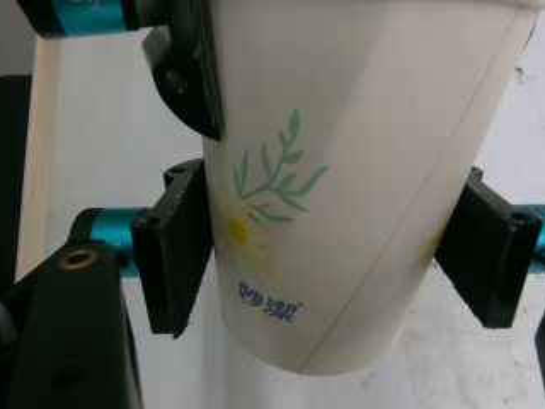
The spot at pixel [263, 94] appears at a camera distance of 6.0 cm.
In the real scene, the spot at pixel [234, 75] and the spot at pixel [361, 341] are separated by 6.6 cm, point to point.
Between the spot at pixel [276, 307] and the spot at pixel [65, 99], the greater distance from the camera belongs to the spot at pixel [65, 99].
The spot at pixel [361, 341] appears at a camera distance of 8.8 cm.
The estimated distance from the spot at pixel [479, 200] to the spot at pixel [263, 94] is 5.1 cm.
